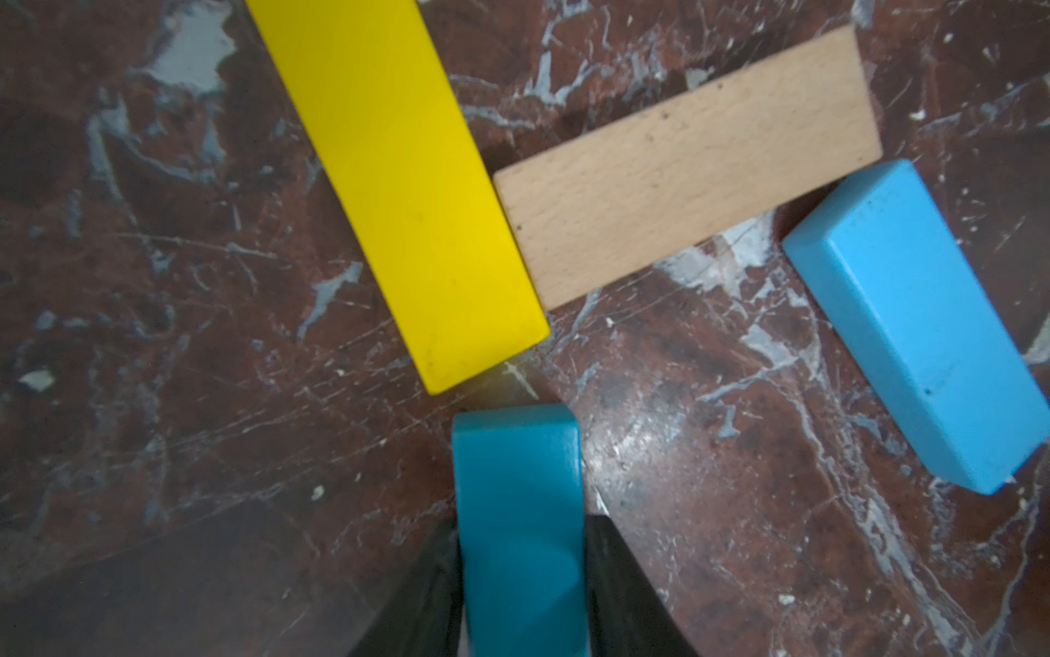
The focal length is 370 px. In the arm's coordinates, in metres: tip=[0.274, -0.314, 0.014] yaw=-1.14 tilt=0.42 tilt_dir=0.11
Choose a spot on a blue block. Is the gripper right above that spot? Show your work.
Blue block: at (515, 448)
Spot straight below the gripper: (522, 535)
Offset right in the picture ≈ -0.003 m
Offset up in the picture ≈ 0.027 m
Picture right, in the arm's axes = (cos(yaw), sin(yaw)) = (cos(-1.14), sin(-1.14)) = (0.418, -0.909)
Picture up, in the arm's axes = (-sin(yaw), cos(yaw)) = (0.909, 0.418)
Move = offset right × picture right + offset up × picture up = -0.003 × (0.418, -0.909) + 0.027 × (0.909, 0.418) = (0.023, 0.014) m
Goal = tip + move = (0.274, -0.314) + (0.023, 0.014) = (0.297, -0.300) m
Distance to move = √(0.023² + 0.014²) = 0.027 m
Lined up (within 0.02 m)? 0.027 ≥ 0.02, so no
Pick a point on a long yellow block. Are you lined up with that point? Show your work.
Long yellow block: at (362, 74)
Spot straight below the gripper: (522, 535)
Offset right in the picture ≈ -0.033 m
Offset up in the picture ≈ 0.100 m
Picture right, in the arm's axes = (cos(yaw), sin(yaw)) = (cos(-1.14), sin(-1.14)) = (0.418, -0.909)
Picture up, in the arm's axes = (-sin(yaw), cos(yaw)) = (0.909, 0.418)
Move = offset right × picture right + offset up × picture up = -0.033 × (0.418, -0.909) + 0.100 × (0.909, 0.418) = (0.077, 0.072) m
Goal = tip + move = (0.274, -0.314) + (0.077, 0.072) = (0.351, -0.242) m
Distance to move = √(0.077² + 0.072²) = 0.105 m
Lined up (within 0.02 m)? 0.105 ≥ 0.02, so no
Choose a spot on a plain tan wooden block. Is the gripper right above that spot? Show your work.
Plain tan wooden block: at (636, 190)
Spot straight below the gripper: (522, 535)
Offset right in the picture ≈ 0.025 m
Offset up in the picture ≈ 0.080 m
Picture right, in the arm's axes = (cos(yaw), sin(yaw)) = (cos(-1.14), sin(-1.14)) = (0.418, -0.909)
Picture up, in the arm's axes = (-sin(yaw), cos(yaw)) = (0.909, 0.418)
Move = offset right × picture right + offset up × picture up = 0.025 × (0.418, -0.909) + 0.080 × (0.909, 0.418) = (0.083, 0.011) m
Goal = tip + move = (0.274, -0.314) + (0.083, 0.011) = (0.357, -0.303) m
Distance to move = √(0.083² + 0.011²) = 0.084 m
Lined up (within 0.02 m)? 0.084 ≥ 0.02, so no
